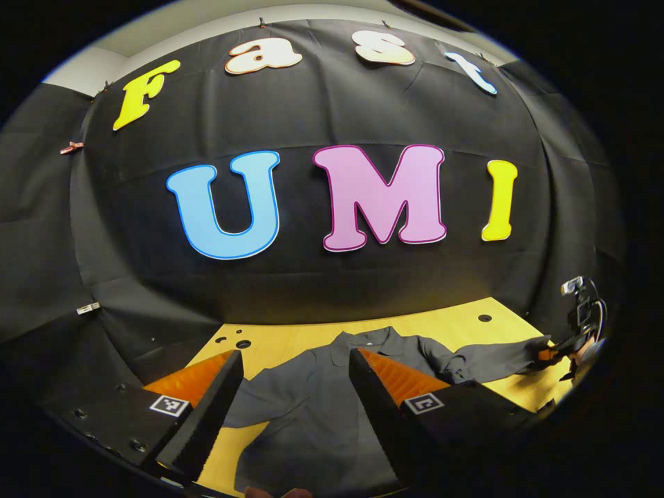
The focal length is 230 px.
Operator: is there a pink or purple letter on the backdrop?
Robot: Yes, the M is pinkish purple.
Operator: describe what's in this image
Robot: A fisheye view past two gripper fingers shows a dark grey collared shirt laid out on a yellow wooden table, with colorful letters spelling "Fast UMI" on a black cloth backdrop.
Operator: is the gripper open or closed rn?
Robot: Open
Operator: Please determine how far apart the dark grey long-sleeved shirt seen at (329,394) and the wooden table seen at (447,326) are. Reply in plain English.
Robot: Measured point to point, the dark grey long-sleeved shirt seen at (329,394) and the wooden table seen at (447,326) are 48.5 cm apart.
